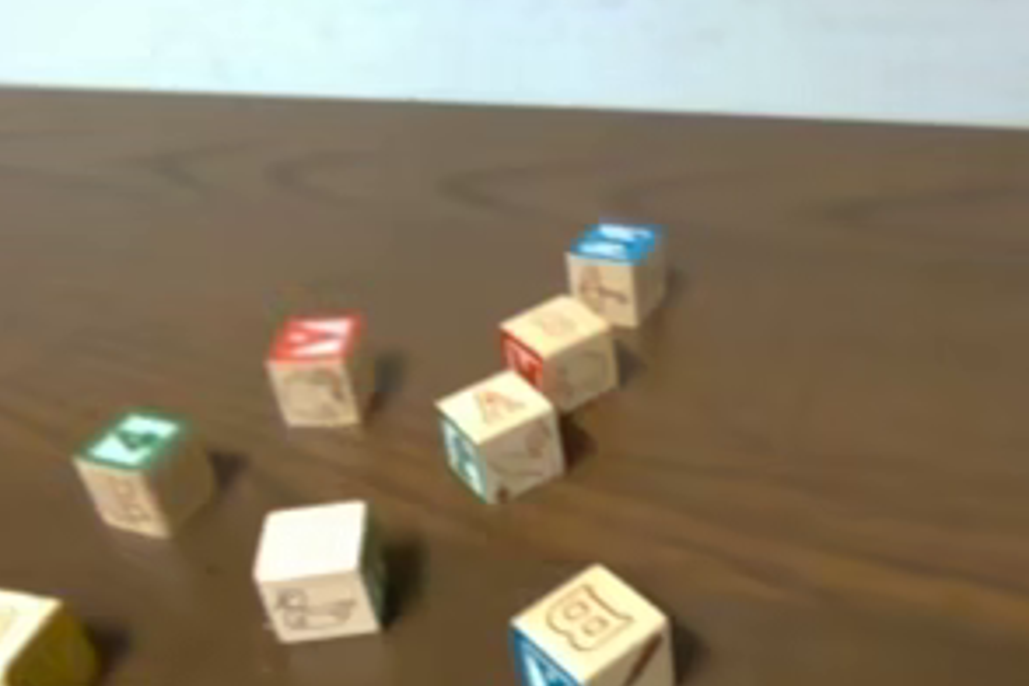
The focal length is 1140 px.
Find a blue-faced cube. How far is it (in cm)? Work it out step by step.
Pixel: (617, 267)
Endpoints: (568, 276), (666, 276)
Size in the image = 666 − 568 = 98 px
True size ≈ 3.9 cm
Depth = focal length × true size ÷ size in the image = 1140 × 3.9 ÷ 98 = 45.4 cm
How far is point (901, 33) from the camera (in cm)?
54.5
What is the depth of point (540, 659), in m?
0.29
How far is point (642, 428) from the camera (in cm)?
40.4
